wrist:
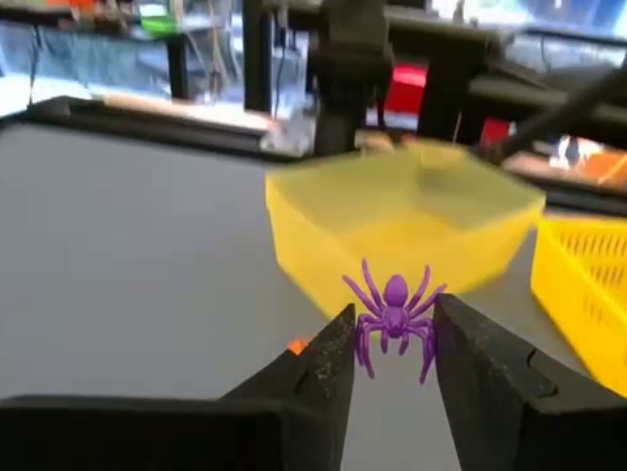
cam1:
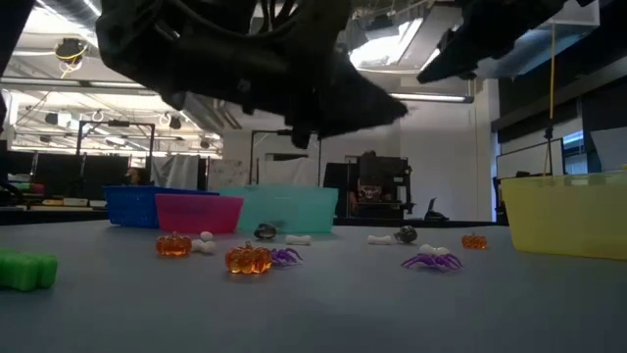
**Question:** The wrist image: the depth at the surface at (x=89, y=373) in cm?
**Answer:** Around 23.4 cm

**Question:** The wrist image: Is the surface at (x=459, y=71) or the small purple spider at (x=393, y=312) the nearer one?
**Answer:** The small purple spider at (x=393, y=312)

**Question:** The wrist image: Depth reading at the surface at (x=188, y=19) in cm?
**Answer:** Around 197.7 cm

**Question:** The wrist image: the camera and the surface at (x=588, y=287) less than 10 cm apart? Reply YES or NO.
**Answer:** NO

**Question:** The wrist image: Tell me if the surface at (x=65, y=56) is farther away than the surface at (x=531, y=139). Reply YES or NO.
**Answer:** YES

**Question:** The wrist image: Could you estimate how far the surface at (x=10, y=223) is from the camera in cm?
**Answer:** Around 34.8 cm

